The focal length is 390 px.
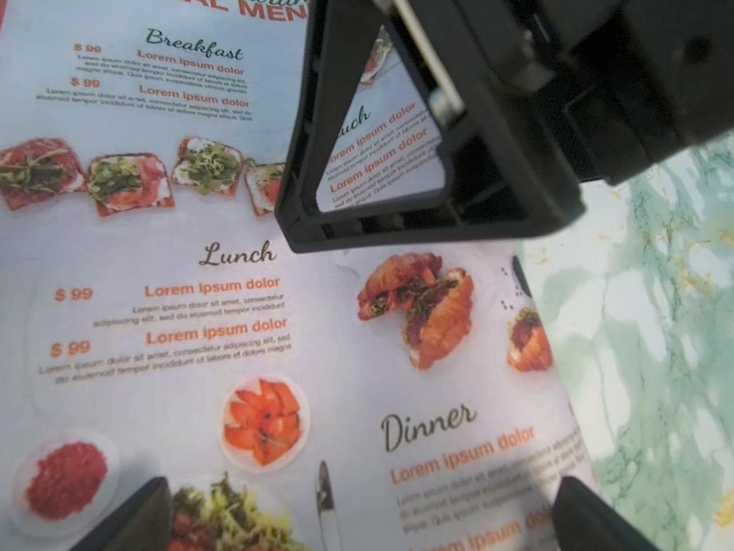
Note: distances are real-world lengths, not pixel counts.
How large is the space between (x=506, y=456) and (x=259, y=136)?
148 mm

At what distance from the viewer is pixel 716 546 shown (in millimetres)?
153

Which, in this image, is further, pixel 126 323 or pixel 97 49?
pixel 97 49

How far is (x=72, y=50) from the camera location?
0.474 feet

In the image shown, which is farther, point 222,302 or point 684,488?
point 684,488

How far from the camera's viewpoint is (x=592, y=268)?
19.9 cm

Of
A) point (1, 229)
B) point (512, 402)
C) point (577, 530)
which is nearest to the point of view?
point (577, 530)

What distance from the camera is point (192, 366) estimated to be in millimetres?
113

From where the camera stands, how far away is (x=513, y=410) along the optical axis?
0.480 ft

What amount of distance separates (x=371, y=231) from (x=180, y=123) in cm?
9.8

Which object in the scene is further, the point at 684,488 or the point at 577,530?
the point at 684,488

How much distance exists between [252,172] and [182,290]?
0.052 m

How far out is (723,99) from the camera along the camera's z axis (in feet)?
0.164

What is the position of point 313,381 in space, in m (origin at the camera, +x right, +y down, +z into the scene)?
(-0.017, 0.032, 0.124)

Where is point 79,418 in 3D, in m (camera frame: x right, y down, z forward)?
(-0.075, 0.035, 0.098)

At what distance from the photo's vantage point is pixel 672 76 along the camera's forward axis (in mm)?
52

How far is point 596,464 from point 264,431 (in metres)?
0.124

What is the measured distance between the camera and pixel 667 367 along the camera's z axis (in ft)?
0.612

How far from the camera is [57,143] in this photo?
0.127m

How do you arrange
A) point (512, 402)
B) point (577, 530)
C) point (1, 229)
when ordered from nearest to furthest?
point (577, 530), point (1, 229), point (512, 402)

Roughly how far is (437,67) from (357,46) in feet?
0.098

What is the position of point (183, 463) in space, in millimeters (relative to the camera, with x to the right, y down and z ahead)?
(-49, 47, 102)

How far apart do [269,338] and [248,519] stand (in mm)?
48
